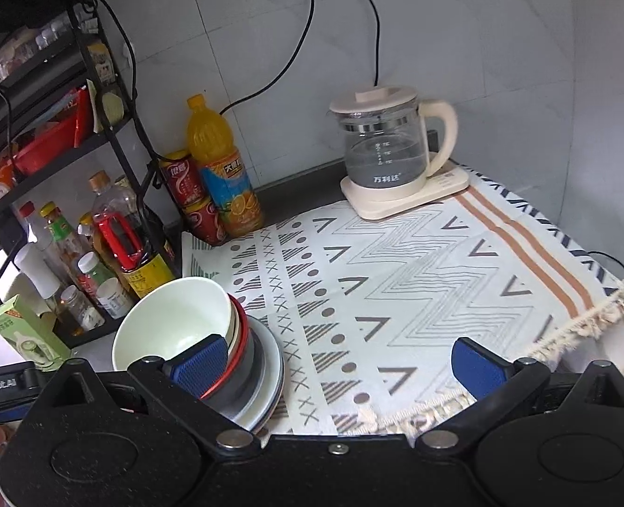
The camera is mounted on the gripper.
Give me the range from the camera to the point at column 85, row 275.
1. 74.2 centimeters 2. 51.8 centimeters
2.
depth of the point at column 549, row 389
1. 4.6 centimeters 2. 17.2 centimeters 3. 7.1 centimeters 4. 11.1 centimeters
3.
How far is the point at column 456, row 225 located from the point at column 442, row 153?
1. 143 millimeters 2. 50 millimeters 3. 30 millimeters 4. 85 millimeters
1.
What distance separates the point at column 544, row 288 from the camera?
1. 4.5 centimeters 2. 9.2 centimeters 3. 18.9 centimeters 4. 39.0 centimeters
4.
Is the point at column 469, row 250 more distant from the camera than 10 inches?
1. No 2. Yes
2.
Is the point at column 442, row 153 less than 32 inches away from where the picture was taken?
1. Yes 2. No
1.
